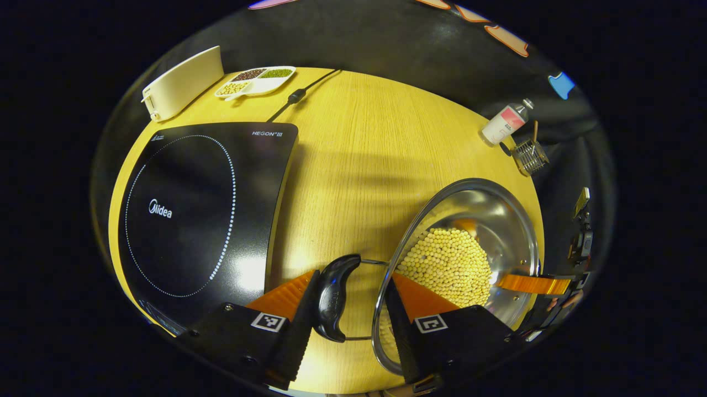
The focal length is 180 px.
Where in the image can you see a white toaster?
(182,82)

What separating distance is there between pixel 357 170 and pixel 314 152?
6.1 centimetres

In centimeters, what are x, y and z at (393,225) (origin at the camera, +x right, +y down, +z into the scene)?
(4.6, 3.0, 20.0)

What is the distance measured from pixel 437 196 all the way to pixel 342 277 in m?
0.100

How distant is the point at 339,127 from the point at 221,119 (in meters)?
0.208

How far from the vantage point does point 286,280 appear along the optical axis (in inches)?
6.09

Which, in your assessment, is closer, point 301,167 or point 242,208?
point 242,208

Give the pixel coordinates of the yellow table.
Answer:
(353, 154)

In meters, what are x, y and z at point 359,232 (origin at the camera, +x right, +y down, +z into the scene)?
(0.006, 0.037, 0.189)

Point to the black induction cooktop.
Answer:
[193, 204]

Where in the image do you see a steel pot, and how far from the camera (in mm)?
[486, 220], 186 mm

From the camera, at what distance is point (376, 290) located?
170mm

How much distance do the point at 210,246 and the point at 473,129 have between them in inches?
20.85

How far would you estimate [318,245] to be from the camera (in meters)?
0.175

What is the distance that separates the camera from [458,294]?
17.1 centimetres

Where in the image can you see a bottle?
(502,124)

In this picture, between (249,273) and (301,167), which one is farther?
(301,167)

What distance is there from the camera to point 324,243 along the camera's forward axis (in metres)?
0.177

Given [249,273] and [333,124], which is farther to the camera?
[333,124]

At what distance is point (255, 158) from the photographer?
13.8cm

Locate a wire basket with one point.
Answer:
[530,157]

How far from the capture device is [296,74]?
27.0 centimetres

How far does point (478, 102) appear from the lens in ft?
1.064
